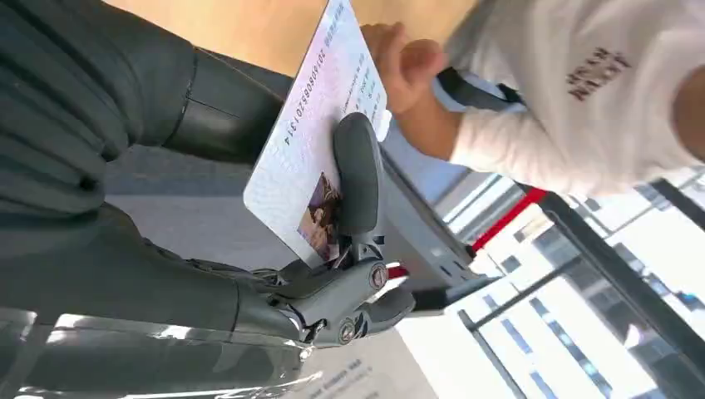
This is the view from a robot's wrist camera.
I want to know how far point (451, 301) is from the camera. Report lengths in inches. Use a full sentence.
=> Along the camera's viewing axis, point (451, 301) is 40.5 in out.
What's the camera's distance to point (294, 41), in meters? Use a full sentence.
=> The range from the camera to point (294, 41) is 0.416 m.
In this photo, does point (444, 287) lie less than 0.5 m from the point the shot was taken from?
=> no
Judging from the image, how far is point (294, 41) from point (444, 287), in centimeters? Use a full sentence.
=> Taking depth into account, point (294, 41) and point (444, 287) are 90.7 cm apart.
